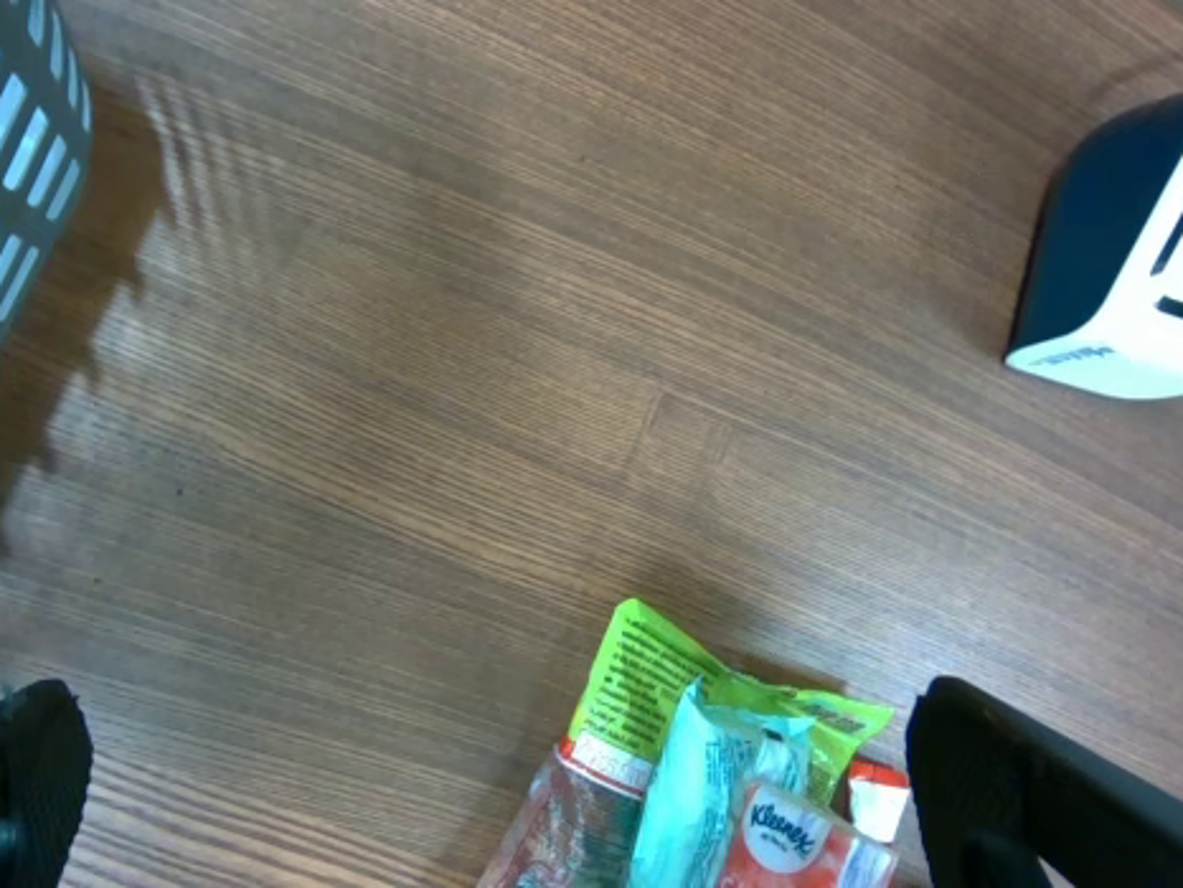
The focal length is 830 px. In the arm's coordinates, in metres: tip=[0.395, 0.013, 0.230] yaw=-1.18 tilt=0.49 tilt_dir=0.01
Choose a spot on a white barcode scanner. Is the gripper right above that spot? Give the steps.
White barcode scanner: at (1169, 280)
Going straight down, the gripper lands at: (381, 512)
Gap right in the picture: about 0.308 m
Gap up in the picture: about 0.098 m
Picture right, in the arm's axes = (cos(yaw), sin(yaw)) = (cos(-1.18), sin(-1.18)) = (0.381, -0.925)
Picture up, in the arm's axes = (-sin(yaw), cos(yaw)) = (0.925, 0.381)
Move = gap right * picture right + gap up * picture up = 0.308 * (0.381, -0.925) + 0.098 * (0.925, 0.381) = (0.208, -0.248) m
Goal = tip + move = (0.395, 0.013) + (0.208, -0.248) = (0.603, -0.235) m
Length of the move = sqrt(0.208^2 + (-0.248)^2) = 0.324 m
Lined up (within 0.02 m)? 0.324 >= 0.02, so no
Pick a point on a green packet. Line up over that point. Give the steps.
Green packet: at (656, 660)
Going straight down, the gripper lands at: (381, 512)
Gap right in the picture: about 0.111 m
Gap up in the picture: about -0.060 m
Picture right, in the arm's axes = (cos(yaw), sin(yaw)) = (cos(-1.18), sin(-1.18)) = (0.381, -0.925)
Picture up, in the arm's axes = (-sin(yaw), cos(yaw)) = (0.925, 0.381)
Move = gap right * picture right + gap up * picture up = 0.111 * (0.381, -0.925) + (-0.060) * (0.925, 0.381) = (-0.013, -0.126) m
Goal = tip + move = (0.395, 0.013) + (-0.013, -0.126) = (0.382, -0.113) m
Length of the move = sqrt((-0.013)^2 + (-0.126)^2) = 0.127 m
Already lined up (within 0.02 m)? 0.127 >= 0.02, so no
